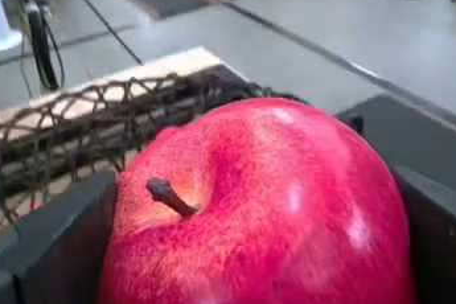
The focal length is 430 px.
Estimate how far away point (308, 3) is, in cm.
310.5
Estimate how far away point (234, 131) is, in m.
0.098
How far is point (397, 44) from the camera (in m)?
2.511
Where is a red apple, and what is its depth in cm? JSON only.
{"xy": [258, 261], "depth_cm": 7.7}
